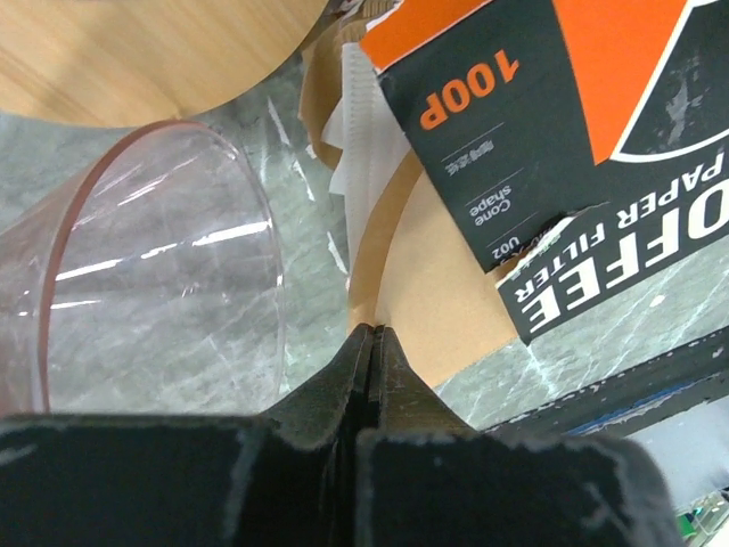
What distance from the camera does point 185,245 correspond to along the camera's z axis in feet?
0.61

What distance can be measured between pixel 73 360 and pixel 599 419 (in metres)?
0.37

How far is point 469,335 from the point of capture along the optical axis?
0.572 ft

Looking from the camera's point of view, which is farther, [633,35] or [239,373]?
[239,373]

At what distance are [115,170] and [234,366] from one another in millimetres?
110

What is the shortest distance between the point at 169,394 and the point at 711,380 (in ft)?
1.37

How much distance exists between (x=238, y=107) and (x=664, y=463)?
58.4 cm

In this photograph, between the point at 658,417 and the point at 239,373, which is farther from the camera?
the point at 658,417

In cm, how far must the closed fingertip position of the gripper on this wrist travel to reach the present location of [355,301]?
1.2

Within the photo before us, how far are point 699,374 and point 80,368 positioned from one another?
436 mm

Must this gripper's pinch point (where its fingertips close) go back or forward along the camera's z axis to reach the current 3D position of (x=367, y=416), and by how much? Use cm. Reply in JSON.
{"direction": "back", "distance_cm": 6.6}

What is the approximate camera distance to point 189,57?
12.1cm

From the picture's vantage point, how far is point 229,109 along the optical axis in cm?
15.7

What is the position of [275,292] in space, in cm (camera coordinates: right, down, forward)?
(-3.7, 0.8, 21.2)

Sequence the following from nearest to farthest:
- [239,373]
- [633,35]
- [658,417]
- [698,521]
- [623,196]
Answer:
1. [633,35]
2. [623,196]
3. [239,373]
4. [658,417]
5. [698,521]

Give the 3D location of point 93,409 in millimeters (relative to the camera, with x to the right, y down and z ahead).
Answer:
(-123, 62, 231)

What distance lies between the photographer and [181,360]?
22.5 cm

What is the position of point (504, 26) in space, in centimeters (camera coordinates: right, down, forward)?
(3.0, -5.4, 10.5)

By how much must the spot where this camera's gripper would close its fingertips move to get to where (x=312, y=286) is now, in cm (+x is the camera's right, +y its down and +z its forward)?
(-2.6, -1.3, 6.6)

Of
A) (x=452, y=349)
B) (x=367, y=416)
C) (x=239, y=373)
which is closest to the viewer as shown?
(x=367, y=416)

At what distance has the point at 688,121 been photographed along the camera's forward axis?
0.13 meters

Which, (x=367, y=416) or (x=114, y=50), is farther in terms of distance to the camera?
(x=114, y=50)

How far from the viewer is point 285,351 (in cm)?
23.8

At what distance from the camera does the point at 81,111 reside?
4.85 inches

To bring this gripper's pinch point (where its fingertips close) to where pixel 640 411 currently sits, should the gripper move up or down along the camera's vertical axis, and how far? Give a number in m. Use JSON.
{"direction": "down", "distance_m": 0.098}

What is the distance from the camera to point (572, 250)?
157 millimetres

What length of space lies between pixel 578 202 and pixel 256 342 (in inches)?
5.98
